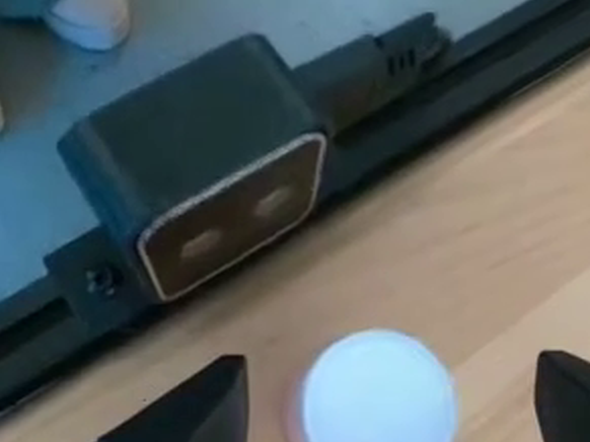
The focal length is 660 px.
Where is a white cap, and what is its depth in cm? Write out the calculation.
Location: (378, 400)
Edges: (297, 412), (455, 412)
Size in the image = 455 - 297 = 158 px
Physical size: about 2.7 cm
Distance from the camera = focal length * physical size / size in the image = 660 * 2.7 / 158 = 11.3 cm
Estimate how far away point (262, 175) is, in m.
0.130
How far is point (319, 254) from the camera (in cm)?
18.2
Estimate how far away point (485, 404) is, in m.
0.177
